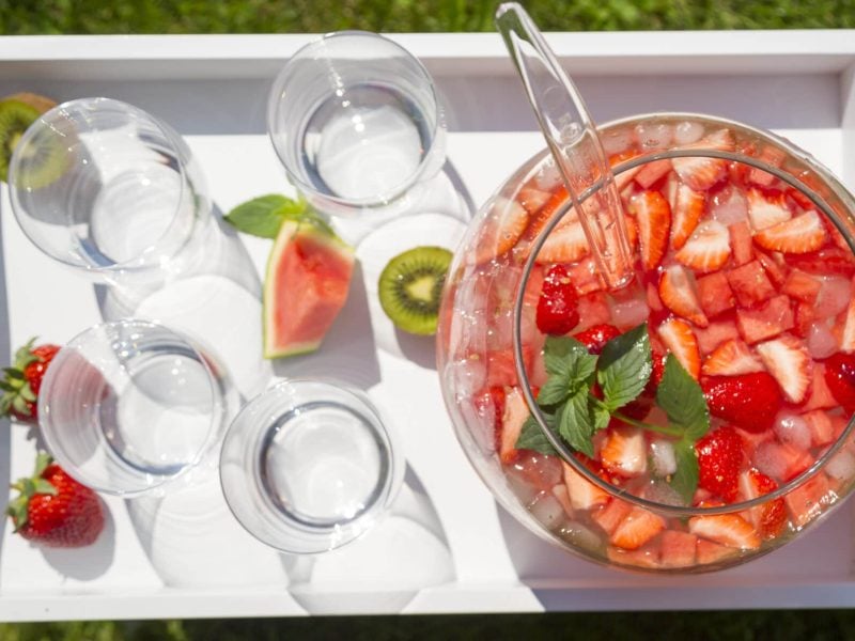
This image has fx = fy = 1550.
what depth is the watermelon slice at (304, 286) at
77.5 cm
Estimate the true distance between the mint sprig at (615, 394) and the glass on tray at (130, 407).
28.8 cm
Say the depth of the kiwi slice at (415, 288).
77.0 cm
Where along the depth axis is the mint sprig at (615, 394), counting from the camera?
62.5 cm
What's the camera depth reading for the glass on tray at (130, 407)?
80.0 cm
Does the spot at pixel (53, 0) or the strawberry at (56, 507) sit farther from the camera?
the spot at pixel (53, 0)
